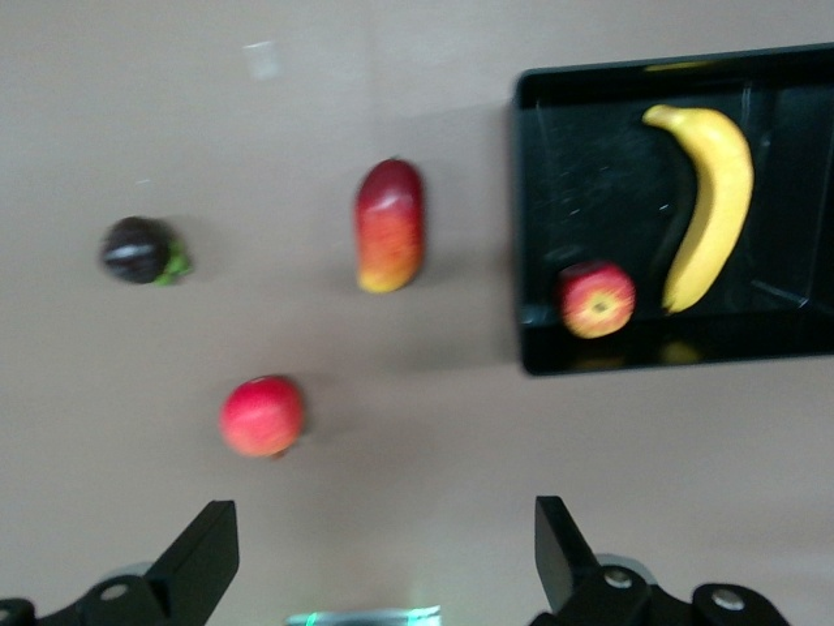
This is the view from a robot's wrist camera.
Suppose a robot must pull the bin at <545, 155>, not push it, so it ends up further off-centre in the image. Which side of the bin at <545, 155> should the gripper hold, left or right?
right
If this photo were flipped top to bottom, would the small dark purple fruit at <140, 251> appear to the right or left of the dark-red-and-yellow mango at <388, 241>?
left
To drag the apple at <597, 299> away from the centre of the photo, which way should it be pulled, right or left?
right
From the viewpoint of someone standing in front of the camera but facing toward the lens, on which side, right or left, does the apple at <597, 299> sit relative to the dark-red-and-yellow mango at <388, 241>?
left
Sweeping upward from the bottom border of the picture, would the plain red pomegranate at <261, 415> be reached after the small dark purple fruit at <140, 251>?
no
